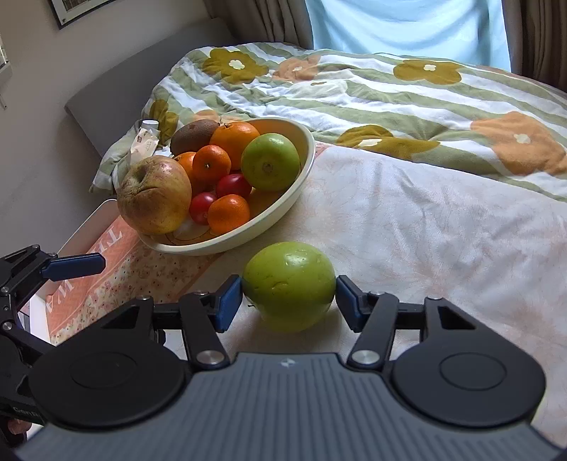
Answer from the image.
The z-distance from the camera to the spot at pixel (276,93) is 38.0 in.
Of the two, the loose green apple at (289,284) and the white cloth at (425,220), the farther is the white cloth.
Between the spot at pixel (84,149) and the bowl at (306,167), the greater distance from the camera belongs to the spot at pixel (84,149).
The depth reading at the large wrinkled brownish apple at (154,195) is 7.5 in.
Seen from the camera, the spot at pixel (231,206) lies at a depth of 8.3 in.
